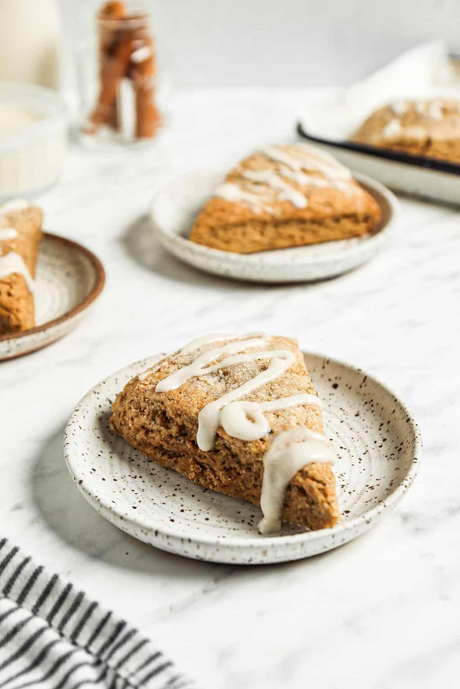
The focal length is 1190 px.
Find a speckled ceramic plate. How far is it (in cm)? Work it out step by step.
Pixel: (235, 521)
Edge pixels: (81, 488), (417, 458)
Size in the image = √((417 − 81)² + (488 − 458)²) = 337 px
Actual size ≈ 15.8 cm
Distance from the camera = focal length × actual size ÷ size in the image = 1190 × 15.8 ÷ 337 = 55.8 cm
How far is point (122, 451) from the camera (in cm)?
58.6
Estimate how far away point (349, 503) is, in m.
0.544
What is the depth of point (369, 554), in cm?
53.6
